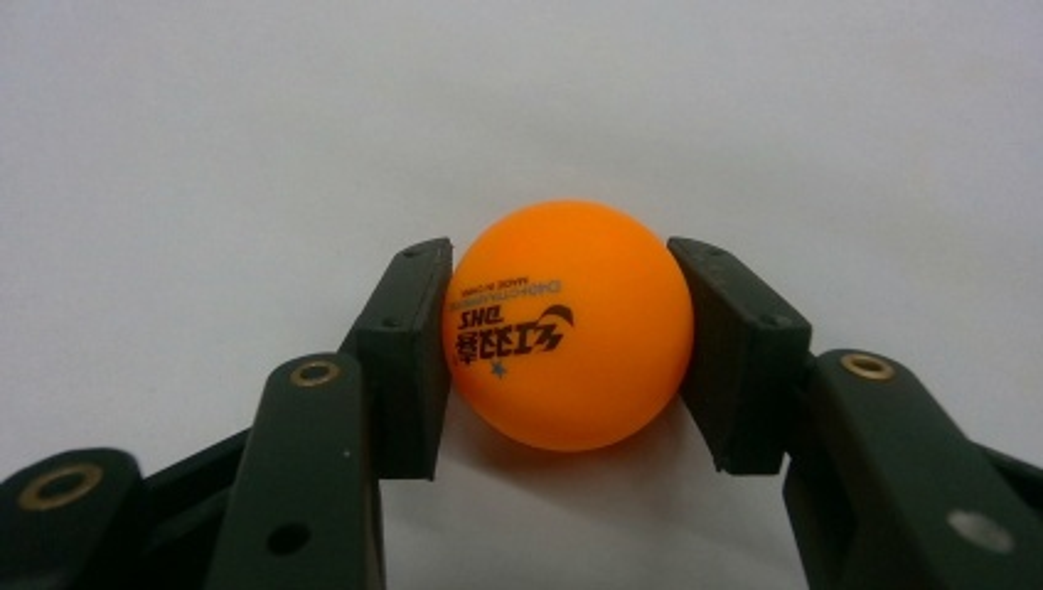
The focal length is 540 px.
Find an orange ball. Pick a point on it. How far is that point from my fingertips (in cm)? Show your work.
Where the fingertips would meet: pixel (563, 325), depth ≈ 11.2 cm
Orange ball: pixel (569, 318), depth ≈ 6.3 cm
Ahead = object depth − fingertip depth = 6.3 − 11.2 = -4.9 cm
Right of the fingertips ≈ -0.3 cm
Down from the fingertips ≈ -0.4 cm
Total distance = √(ahead² + right² + down²) = √((-4.9)² + (-0.3)² + (-0.4)²) = 4.9 cm
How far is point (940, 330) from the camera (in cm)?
10.8
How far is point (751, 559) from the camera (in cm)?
8.6
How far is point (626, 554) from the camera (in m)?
0.09
